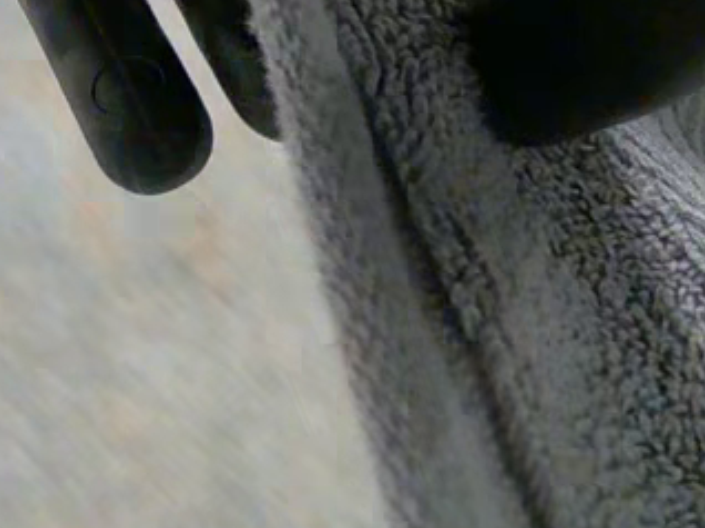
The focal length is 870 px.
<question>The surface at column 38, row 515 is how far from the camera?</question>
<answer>48.5 cm.</answer>
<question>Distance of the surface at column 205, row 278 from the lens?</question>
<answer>52.4 cm.</answer>
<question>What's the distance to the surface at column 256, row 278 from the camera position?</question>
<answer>53.0 cm.</answer>
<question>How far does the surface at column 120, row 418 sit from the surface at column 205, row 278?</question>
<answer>9.0 cm.</answer>
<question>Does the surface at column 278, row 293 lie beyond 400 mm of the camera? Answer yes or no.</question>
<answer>Yes.</answer>
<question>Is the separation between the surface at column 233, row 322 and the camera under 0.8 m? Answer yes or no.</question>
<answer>Yes.</answer>
